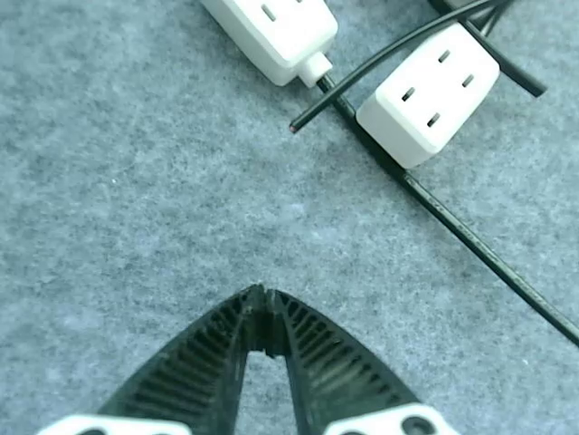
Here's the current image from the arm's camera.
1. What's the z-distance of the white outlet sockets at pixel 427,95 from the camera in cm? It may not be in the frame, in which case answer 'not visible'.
~14.0 cm
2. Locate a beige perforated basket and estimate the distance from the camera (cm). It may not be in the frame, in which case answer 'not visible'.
not visible
